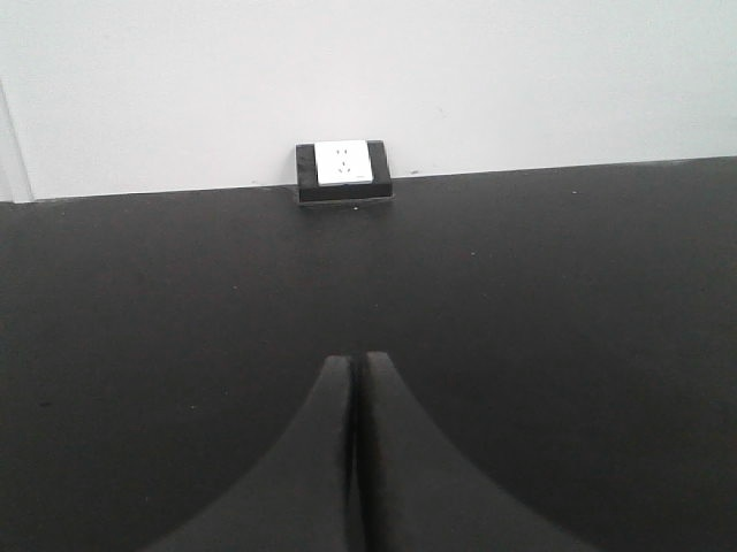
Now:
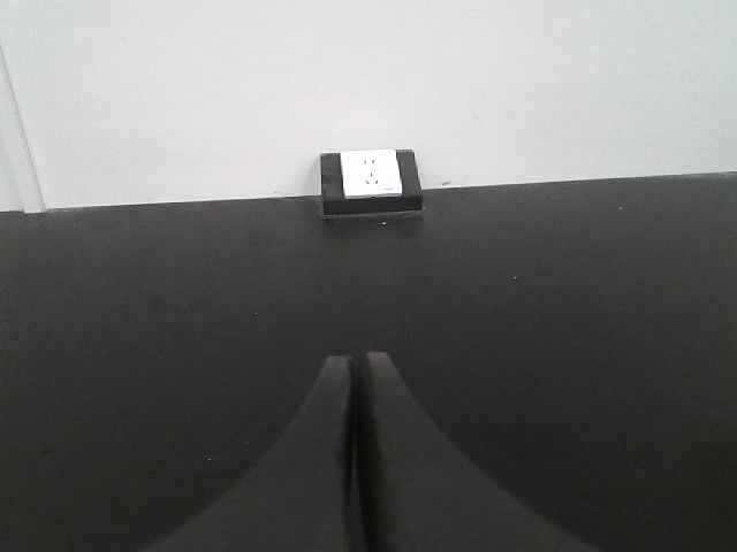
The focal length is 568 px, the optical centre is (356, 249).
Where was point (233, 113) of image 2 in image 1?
[212, 107]
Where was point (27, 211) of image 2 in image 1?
[16, 201]
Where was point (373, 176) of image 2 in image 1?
[345, 165]
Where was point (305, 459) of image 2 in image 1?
on the gripper
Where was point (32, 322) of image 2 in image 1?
[27, 300]
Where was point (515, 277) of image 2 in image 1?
[474, 254]
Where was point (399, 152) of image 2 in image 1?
[369, 142]
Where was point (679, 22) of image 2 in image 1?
[628, 19]
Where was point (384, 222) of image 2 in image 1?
[356, 207]
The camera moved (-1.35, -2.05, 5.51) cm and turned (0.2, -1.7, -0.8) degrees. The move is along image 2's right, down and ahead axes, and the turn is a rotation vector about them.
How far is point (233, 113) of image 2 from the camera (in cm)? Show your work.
Match in image 1: (212, 107)
Lens distortion: small
Without the rotation = (212, 107) rotated by (-0.2, 1.7, 0.8) degrees = (232, 108)
Shift in y = 108 - 113 = -5 px, too small to triangulate
Estimated depth ≈ 83.3 cm
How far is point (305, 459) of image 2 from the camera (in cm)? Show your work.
Match in image 1: it moves with the camera, so can't triangulate
Estimated depth ≈ 7.8 cm
